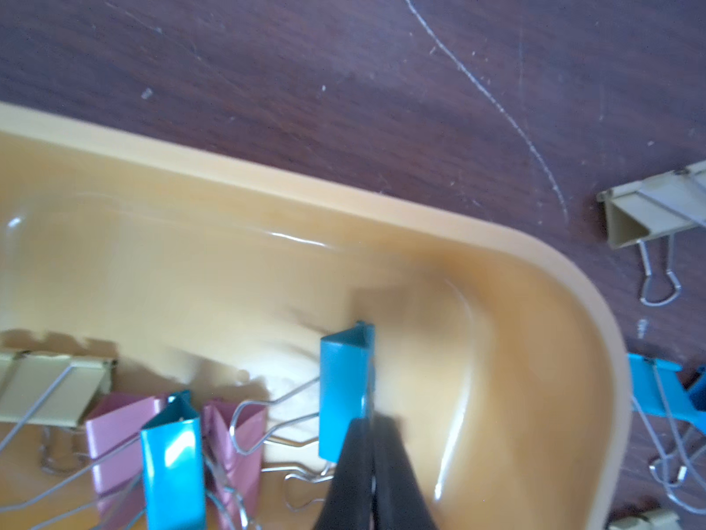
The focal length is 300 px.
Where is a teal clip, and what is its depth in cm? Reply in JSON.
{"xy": [344, 390], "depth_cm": 11.8}
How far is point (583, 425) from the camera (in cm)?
8.9
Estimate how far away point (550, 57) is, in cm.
14.0
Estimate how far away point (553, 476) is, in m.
0.098
